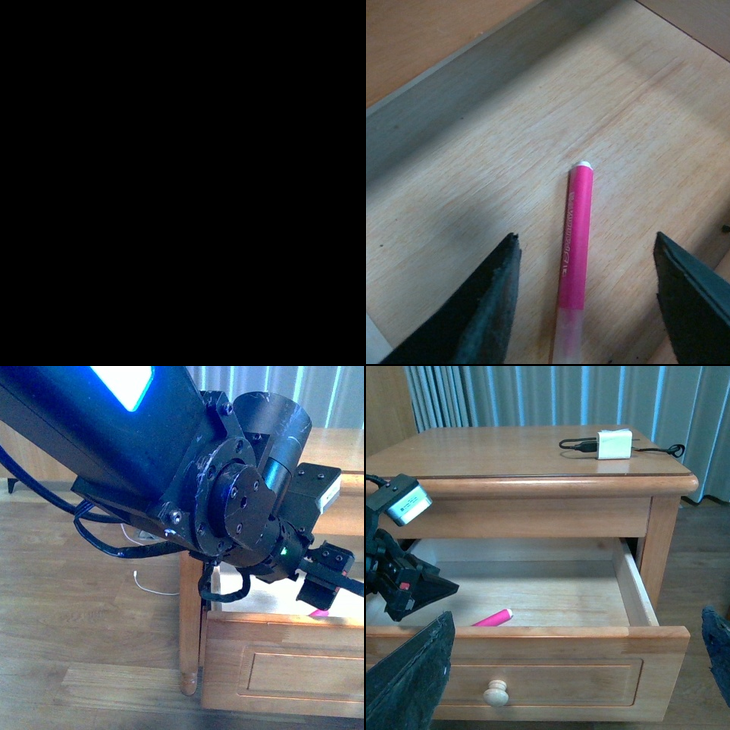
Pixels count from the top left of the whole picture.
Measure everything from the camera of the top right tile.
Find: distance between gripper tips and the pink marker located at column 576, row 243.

9.6 centimetres

